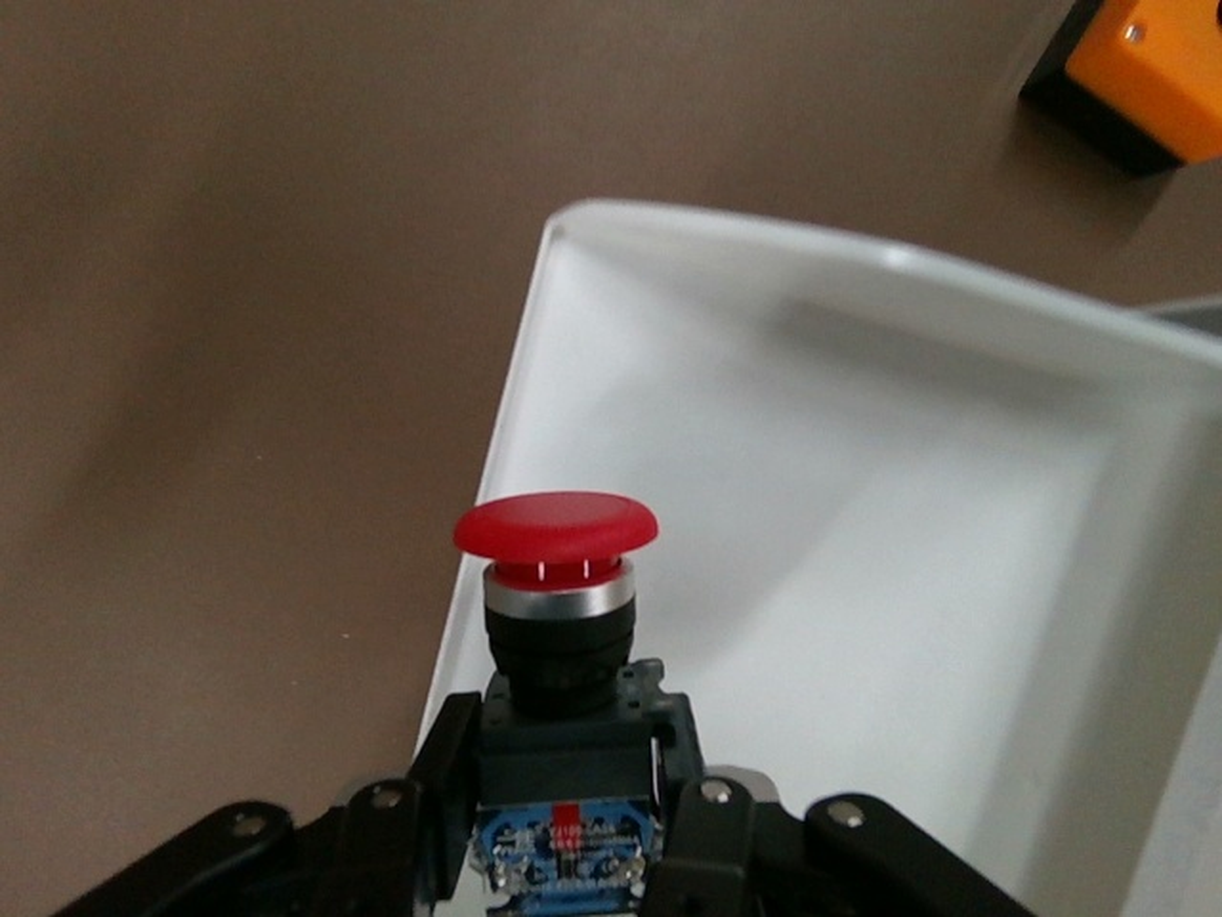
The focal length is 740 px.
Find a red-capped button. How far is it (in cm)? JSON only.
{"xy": [562, 539], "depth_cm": 13.1}
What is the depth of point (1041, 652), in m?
0.225
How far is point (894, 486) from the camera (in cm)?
21.5
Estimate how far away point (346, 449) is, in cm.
35.2
